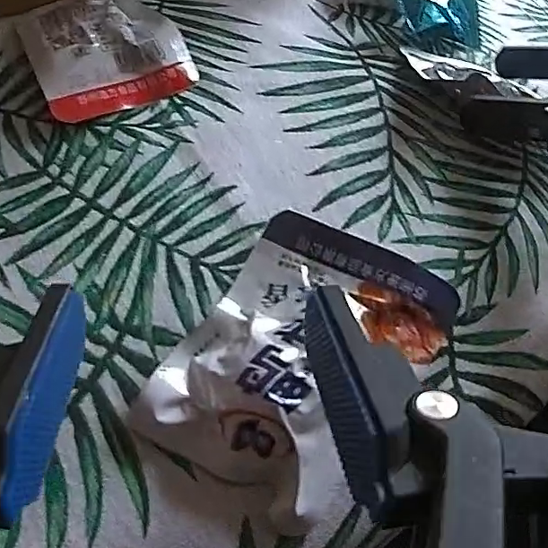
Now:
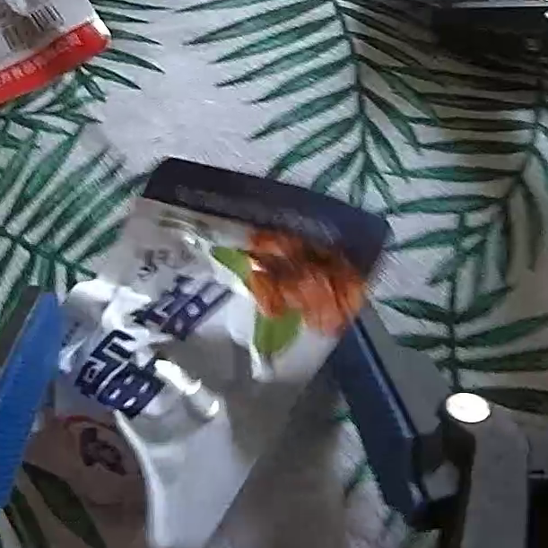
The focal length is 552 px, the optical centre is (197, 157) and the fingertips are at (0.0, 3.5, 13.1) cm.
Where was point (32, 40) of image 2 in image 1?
[137, 67]
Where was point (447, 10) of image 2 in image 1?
[462, 97]
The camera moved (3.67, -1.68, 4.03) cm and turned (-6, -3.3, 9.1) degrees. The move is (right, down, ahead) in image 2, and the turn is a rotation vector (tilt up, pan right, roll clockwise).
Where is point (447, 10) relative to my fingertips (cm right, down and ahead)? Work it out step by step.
In image 1: (462, 97)
Lens distortion: too large to triangulate
Estimated depth ≈ 17.0 cm
Right of the camera ≈ 8.5 cm
Down from the camera ≈ -5.0 cm
From the fingertips = (right, down, depth) - fingertips = (8.5, -5.0, 17.0) - (0.0, 3.5, 13.1) = (8.5, -8.5, 3.9) cm
Would the fingertips close on that exact spot? no
